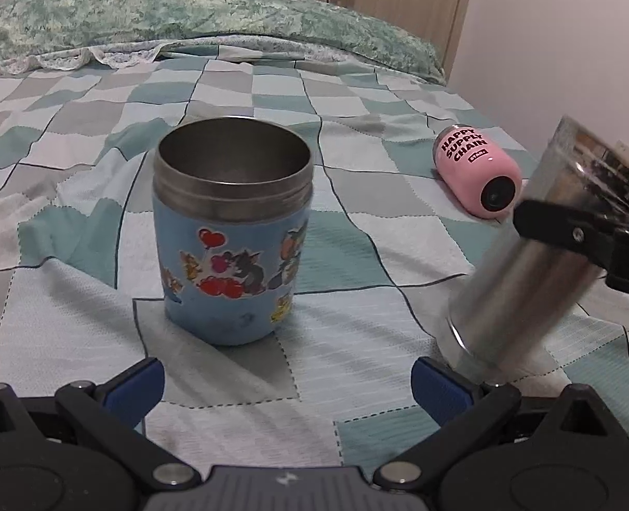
the pink cup at column 477, row 171 vs the steel cup at column 545, row 256, which is further away
Return JSON.
Answer: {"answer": "pink cup"}
Judging from the image, how far is the pink cup at column 477, row 171 from the steel cup at column 545, row 256? Use mm. Return JSON.
Answer: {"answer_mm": 266}
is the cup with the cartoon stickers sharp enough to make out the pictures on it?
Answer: mostly, the stickers are a bit soft but you can still make out hearts and cartoon animals.
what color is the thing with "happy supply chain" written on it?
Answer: pink with black lettering
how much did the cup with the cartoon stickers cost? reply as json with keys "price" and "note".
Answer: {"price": null, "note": "can't tell the price from a photo"}
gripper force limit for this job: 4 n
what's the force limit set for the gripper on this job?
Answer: the gripper force limit is 4 n.
